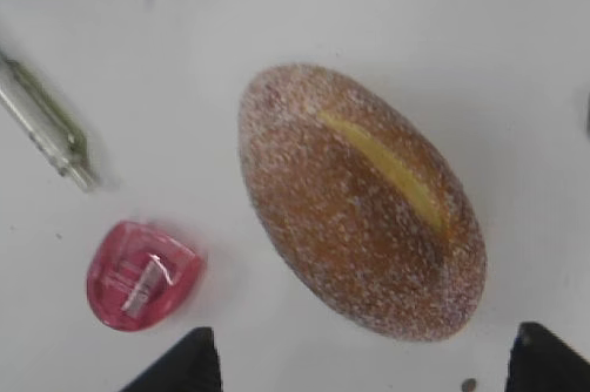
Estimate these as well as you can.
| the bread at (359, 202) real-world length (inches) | 4.4 |
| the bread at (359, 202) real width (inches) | 2.3 |
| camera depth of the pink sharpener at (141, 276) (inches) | 8.8 |
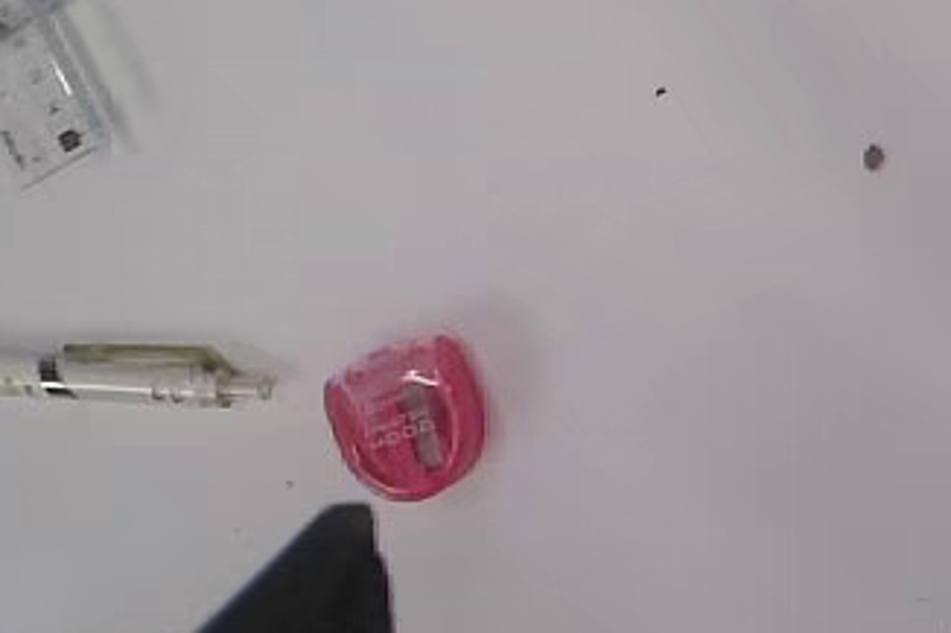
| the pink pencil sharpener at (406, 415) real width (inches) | 1.6 |
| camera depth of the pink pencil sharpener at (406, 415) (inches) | 14.6 |
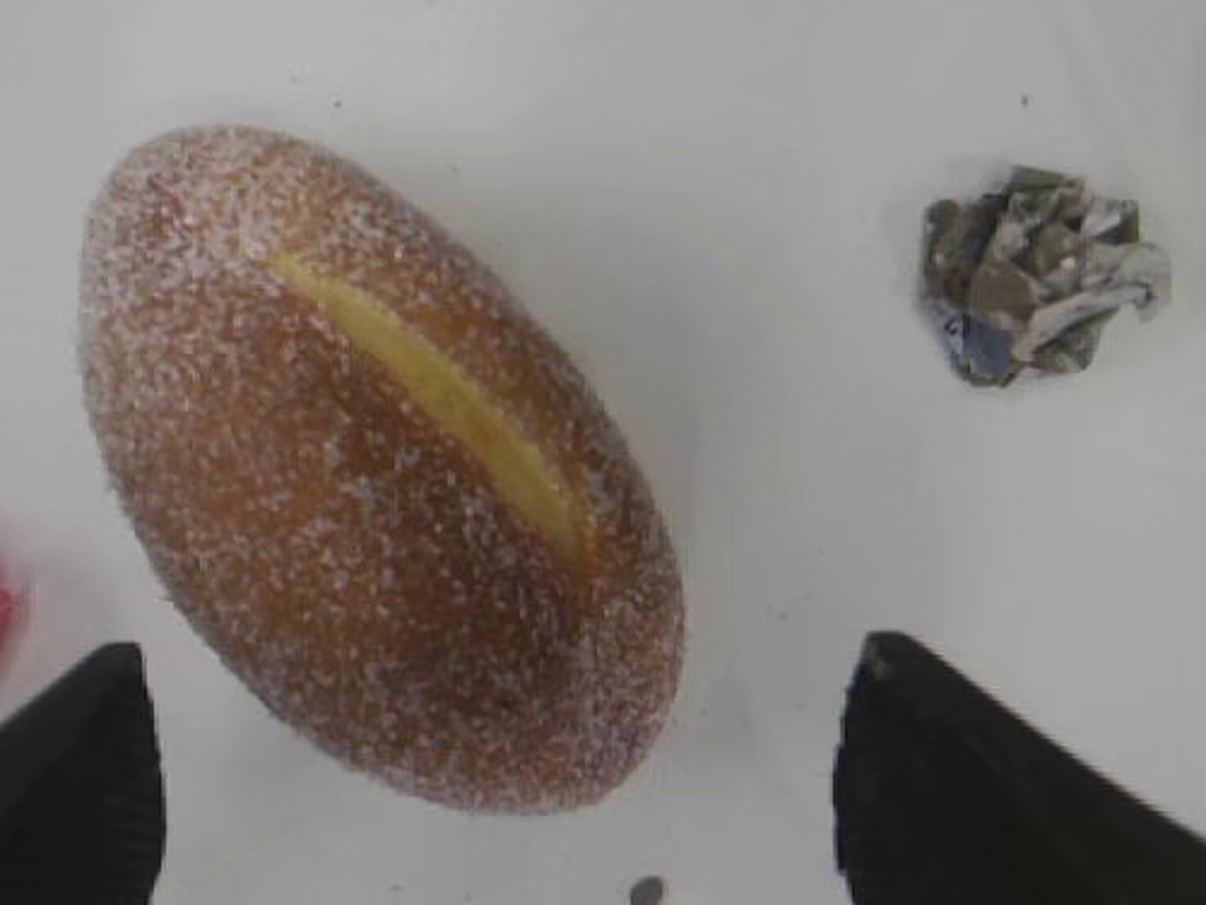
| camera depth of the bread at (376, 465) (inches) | 5.6 |
